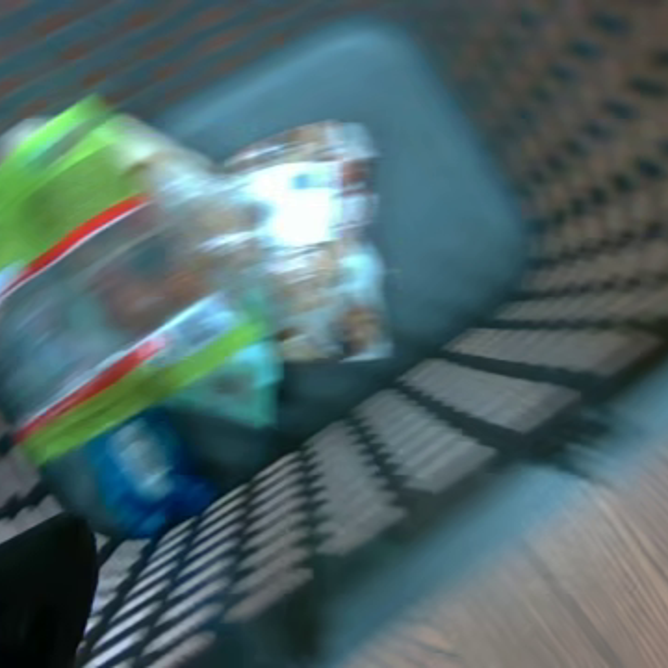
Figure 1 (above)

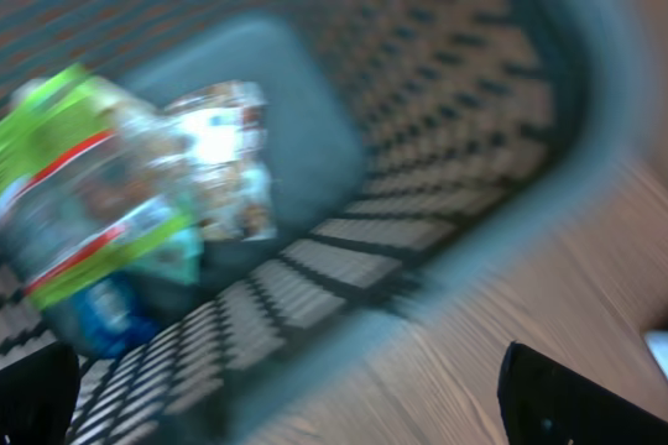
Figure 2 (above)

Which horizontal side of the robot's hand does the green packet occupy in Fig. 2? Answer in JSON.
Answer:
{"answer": "left"}
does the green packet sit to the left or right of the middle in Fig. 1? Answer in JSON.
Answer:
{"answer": "left"}
